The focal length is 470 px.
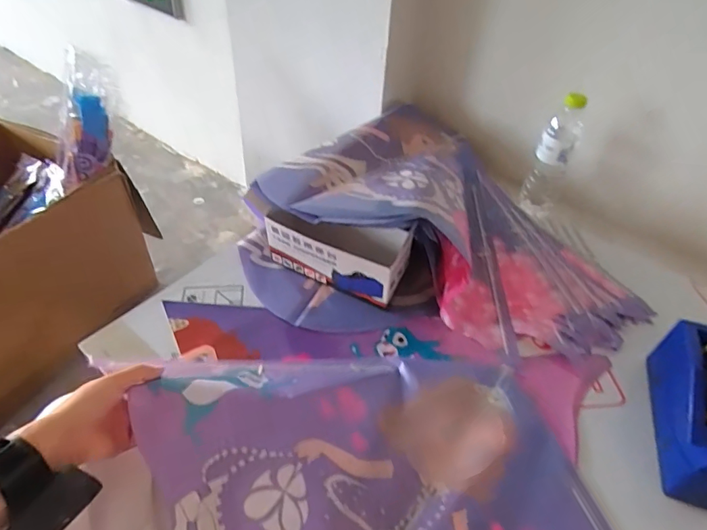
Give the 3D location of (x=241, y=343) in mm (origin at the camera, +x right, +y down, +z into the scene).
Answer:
(-157, 109, 659)

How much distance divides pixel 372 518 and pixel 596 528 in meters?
0.244

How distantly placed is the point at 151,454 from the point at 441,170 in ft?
1.866

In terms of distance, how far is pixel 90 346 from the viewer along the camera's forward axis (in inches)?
25.35

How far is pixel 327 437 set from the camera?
0.534 metres

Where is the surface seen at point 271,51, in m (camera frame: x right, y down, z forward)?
(-0.284, -0.740, 1.627)

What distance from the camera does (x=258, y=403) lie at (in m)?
0.513

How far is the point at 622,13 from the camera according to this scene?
3.147 feet

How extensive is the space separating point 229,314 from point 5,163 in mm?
841

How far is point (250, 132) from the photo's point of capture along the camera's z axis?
1956 millimetres

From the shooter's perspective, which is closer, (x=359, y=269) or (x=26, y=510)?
(x=26, y=510)

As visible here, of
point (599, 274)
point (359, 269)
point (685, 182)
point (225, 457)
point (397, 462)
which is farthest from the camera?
point (685, 182)

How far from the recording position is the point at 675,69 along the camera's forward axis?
97.7 centimetres

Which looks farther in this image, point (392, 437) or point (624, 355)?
point (624, 355)

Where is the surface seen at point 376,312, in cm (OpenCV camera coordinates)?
(3.4, 7.1, 70.4)

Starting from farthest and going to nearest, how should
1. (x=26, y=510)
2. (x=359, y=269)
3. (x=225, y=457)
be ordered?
(x=359, y=269), (x=225, y=457), (x=26, y=510)

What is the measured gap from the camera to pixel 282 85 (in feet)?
5.875

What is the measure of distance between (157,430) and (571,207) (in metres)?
0.791

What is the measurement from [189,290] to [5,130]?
81.3cm

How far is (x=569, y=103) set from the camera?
0.760 m

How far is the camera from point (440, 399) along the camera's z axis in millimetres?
582

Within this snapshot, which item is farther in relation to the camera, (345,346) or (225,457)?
(345,346)

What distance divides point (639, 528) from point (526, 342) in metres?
0.251
